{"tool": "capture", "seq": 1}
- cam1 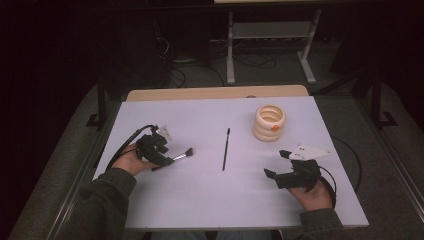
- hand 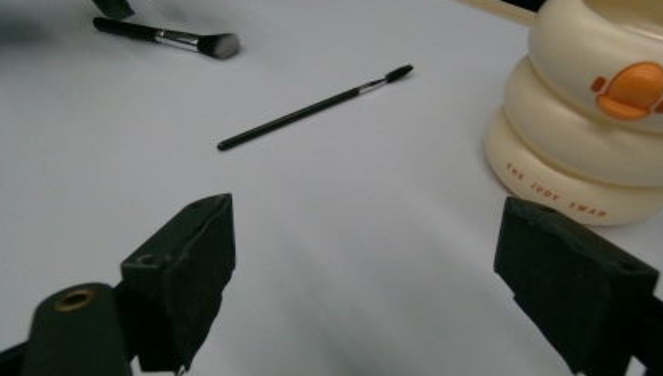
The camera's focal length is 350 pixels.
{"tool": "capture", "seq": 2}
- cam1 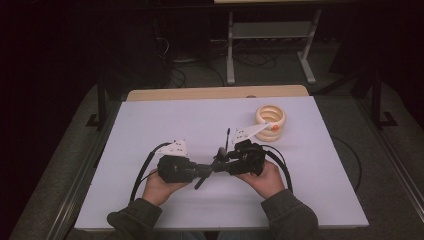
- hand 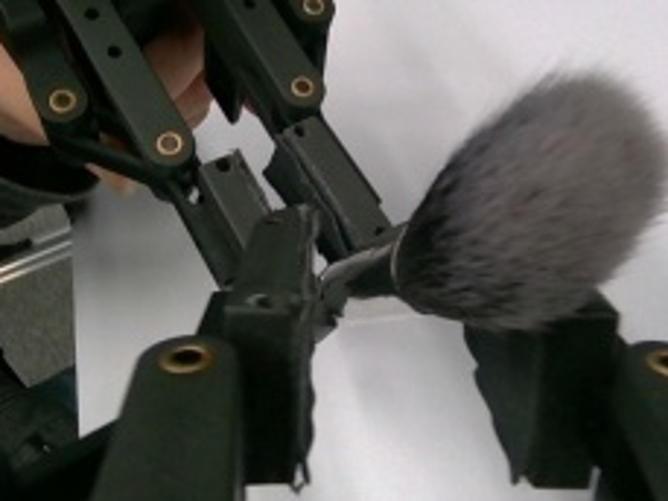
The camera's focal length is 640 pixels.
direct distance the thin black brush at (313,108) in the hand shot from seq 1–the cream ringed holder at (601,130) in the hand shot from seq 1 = 17 cm
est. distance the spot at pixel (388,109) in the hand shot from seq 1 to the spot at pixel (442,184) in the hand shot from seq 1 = 8 cm
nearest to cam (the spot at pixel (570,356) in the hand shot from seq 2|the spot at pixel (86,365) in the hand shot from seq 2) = the spot at pixel (570,356) in the hand shot from seq 2
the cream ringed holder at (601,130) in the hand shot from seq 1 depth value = 15 cm
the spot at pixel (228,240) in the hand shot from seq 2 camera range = 13 cm
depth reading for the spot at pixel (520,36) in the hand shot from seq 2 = 32 cm
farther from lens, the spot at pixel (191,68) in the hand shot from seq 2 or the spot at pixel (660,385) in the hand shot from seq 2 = the spot at pixel (191,68) in the hand shot from seq 2
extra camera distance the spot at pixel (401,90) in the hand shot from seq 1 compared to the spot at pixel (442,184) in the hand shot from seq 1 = 6 cm
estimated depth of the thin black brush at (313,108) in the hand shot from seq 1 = 25 cm
